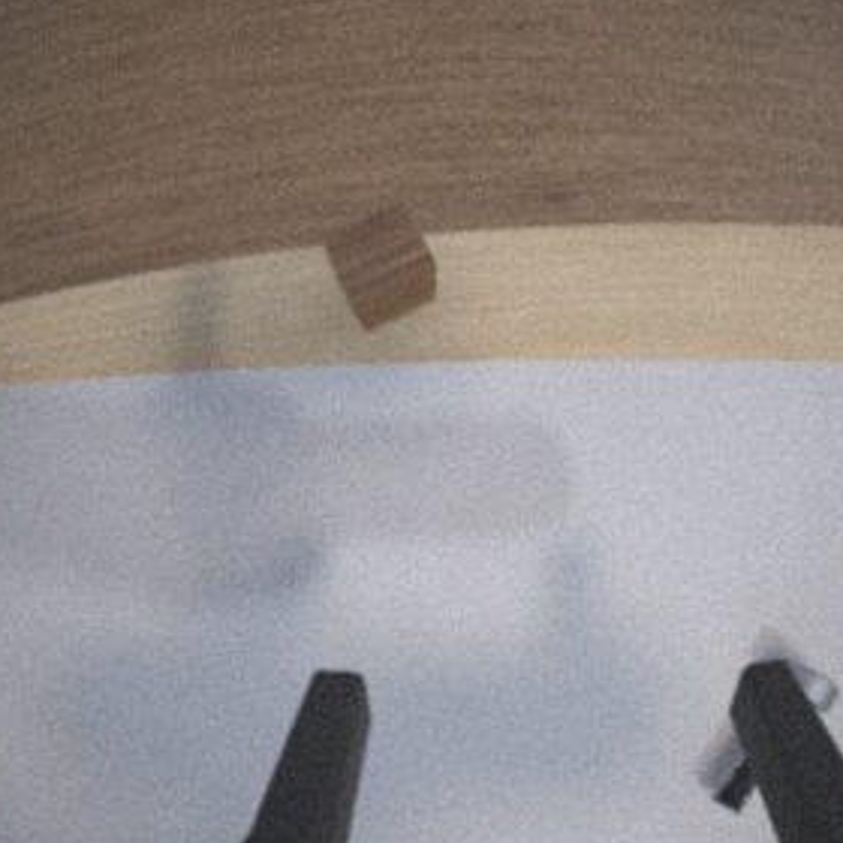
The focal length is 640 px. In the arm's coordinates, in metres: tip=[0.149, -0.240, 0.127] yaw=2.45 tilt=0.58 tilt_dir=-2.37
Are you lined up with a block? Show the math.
Block: pixel (383, 266)
Where the gripper would land: (505, 636)
Gap right in the picture ≈ -0.035 m
Gap up in the picture ≈ 0.100 m
Picture right, in the arm's axes = (cos(yaw), sin(yaw)) = (cos(2.45), sin(2.45)) = (-0.770, 0.638)
Picture up, in the arm's axes = (-sin(yaw), cos(yaw)) = (-0.638, -0.770)
Move = gap right × picture right + gap up × picture up = -0.035 × (-0.770, 0.638) + 0.100 × (-0.638, -0.770) = (-0.037, -0.099) m
New position = tip + move = (0.149, -0.240) + (-0.037, -0.099) = (0.112, -0.339) m
Length of the move = √((-0.037)² + (-0.099)²) = 0.106 m
Lined up (within 0.02 m)? 0.106 ≥ 0.02, so no
